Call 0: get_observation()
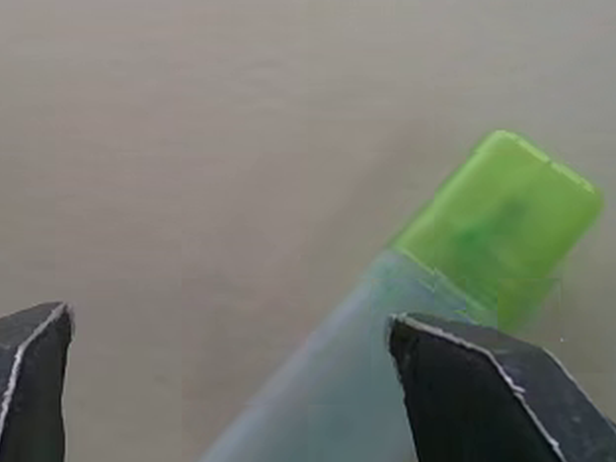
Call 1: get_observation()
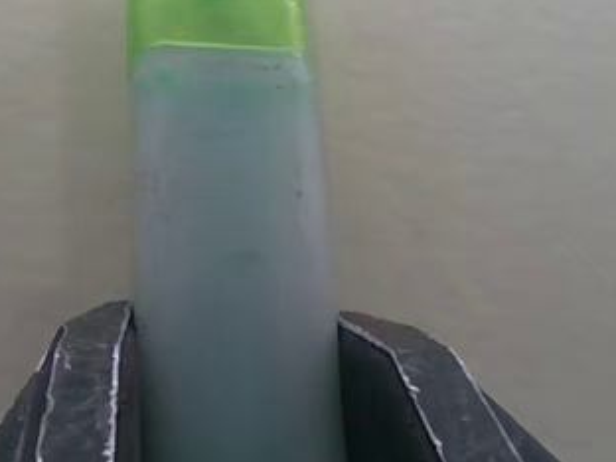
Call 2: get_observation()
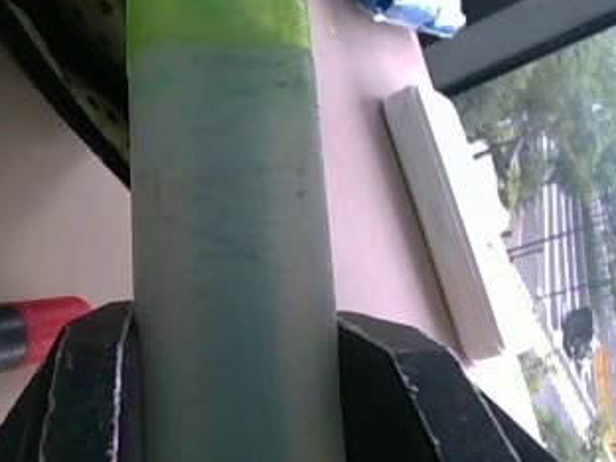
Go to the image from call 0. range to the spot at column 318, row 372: 5.1 inches
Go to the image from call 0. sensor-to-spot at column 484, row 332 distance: 3.5 inches
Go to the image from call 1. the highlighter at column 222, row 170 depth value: 3.6 inches
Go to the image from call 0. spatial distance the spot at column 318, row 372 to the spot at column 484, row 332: 1.8 inches
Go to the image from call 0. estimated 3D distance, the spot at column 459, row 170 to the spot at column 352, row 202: 0.8 inches
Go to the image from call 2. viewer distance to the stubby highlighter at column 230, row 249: 3.5 inches
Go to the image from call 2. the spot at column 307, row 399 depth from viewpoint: 3.4 inches
